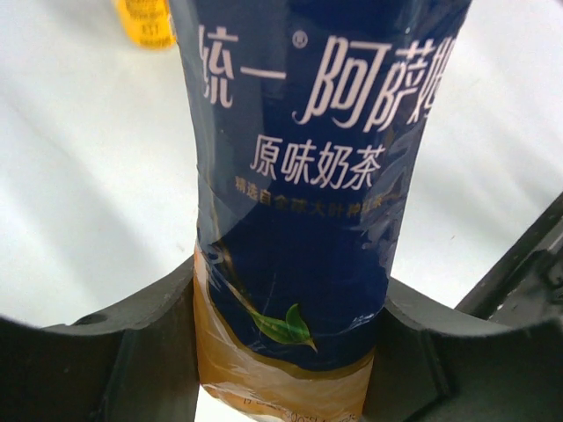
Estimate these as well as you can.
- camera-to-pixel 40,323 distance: 31 cm
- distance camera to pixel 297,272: 7 cm
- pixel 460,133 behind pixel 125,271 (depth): 9 cm
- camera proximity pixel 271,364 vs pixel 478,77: Pixel 271,364
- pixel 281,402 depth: 9 cm
